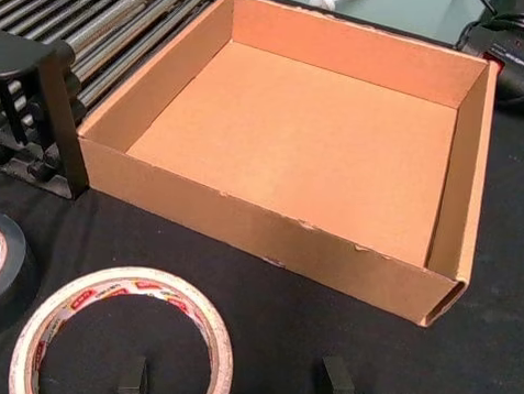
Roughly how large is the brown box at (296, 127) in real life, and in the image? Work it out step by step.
Real span ≈ 20.1 cm
Opposite edges: (145, 65), (479, 203)
Span in the image = sqrt((479 - 145)^2 + (203 - 65)^2) = 361 px
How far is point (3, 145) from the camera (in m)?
0.248
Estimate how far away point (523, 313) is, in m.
0.215
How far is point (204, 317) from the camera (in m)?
0.197
